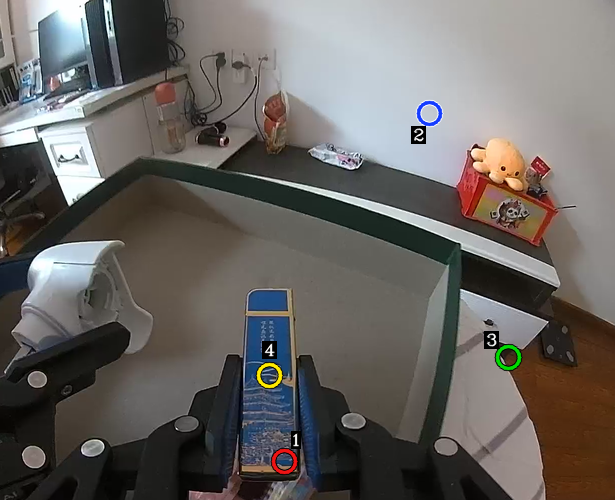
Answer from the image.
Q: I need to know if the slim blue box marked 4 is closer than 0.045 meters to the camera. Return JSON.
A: {"result": false}
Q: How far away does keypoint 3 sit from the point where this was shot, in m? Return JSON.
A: {"result_m": 1.000}
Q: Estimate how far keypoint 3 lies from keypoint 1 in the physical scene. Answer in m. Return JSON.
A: {"result_m": 1.284}
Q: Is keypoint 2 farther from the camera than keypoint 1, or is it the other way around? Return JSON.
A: {"result": "keypoint 2"}
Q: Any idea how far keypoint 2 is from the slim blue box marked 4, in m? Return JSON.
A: {"result_m": 1.088}
